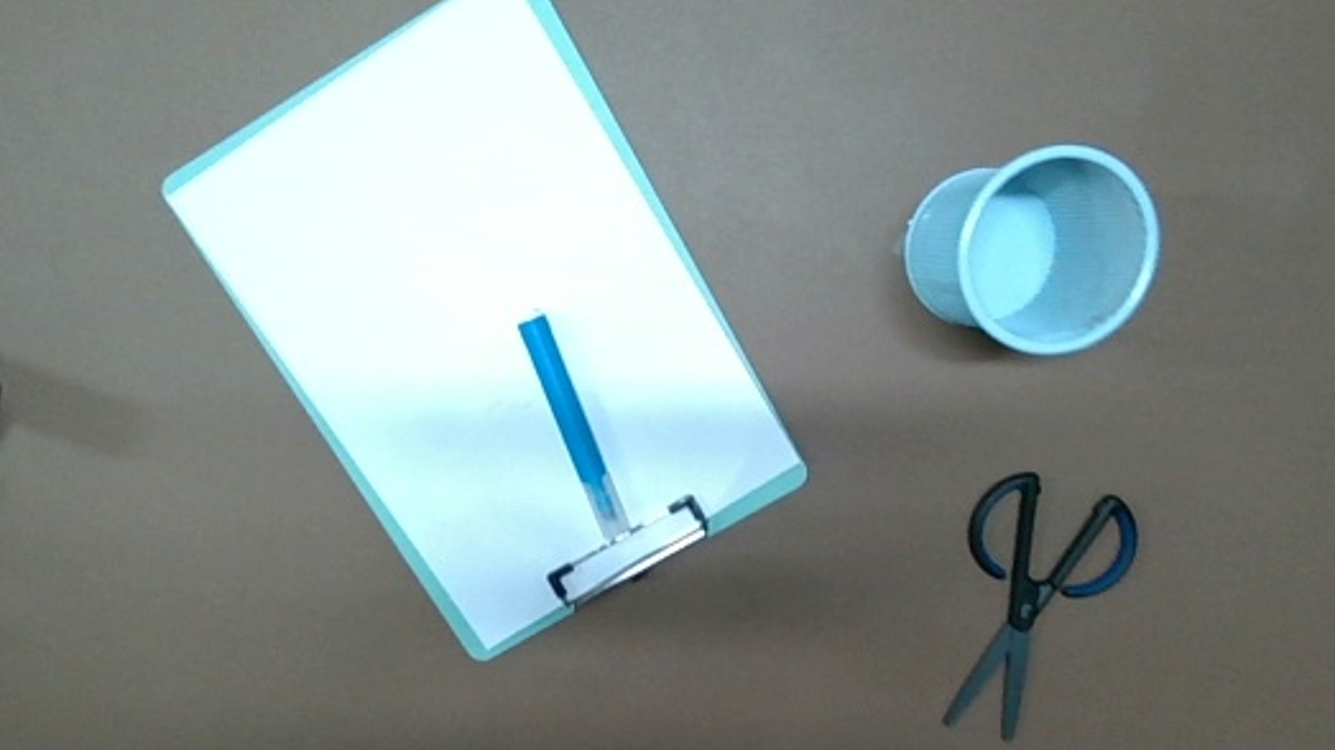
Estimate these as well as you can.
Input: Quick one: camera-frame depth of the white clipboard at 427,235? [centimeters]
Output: about 51.8 cm
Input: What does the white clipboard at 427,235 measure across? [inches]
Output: about 8.7 in
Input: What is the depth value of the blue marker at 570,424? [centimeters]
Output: about 53.3 cm
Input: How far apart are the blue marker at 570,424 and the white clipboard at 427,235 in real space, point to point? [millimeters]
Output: about 124 mm
